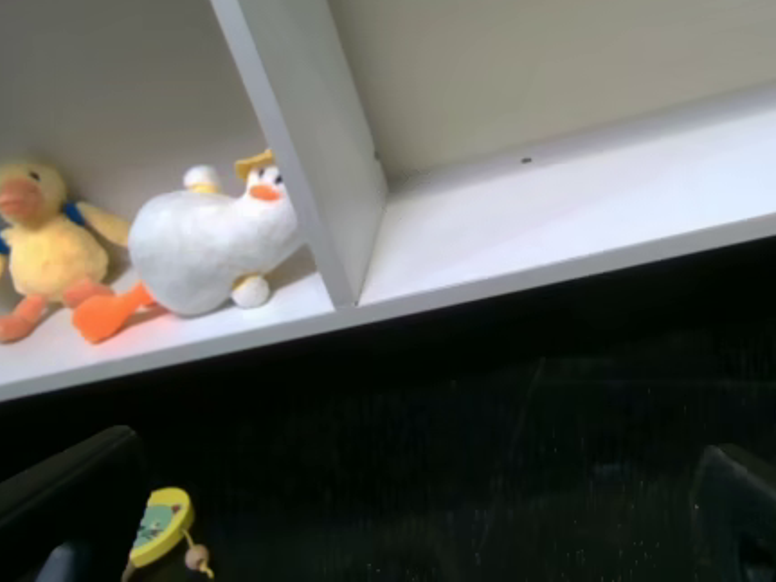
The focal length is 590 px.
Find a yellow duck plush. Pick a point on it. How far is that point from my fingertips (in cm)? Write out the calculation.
Where the fingertips would meet: pixel (429, 444), depth ≈ 9.9 cm
Yellow duck plush: pixel (56, 254), depth ≈ 42.8 cm
Forward = object depth - fingertip depth = 42.8 - 9.9 = 32.9 cm
Right of the fingertips ≈ -27.1 cm
Down from the fingertips ≈ -3.7 cm
Straight-line distance = √(forward² + right² + down²) = √(32.9² + (-27.1)² + (-3.7)²) = 42.8 cm
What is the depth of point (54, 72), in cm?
41.9
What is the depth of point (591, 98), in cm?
46.6
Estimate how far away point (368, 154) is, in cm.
43.3
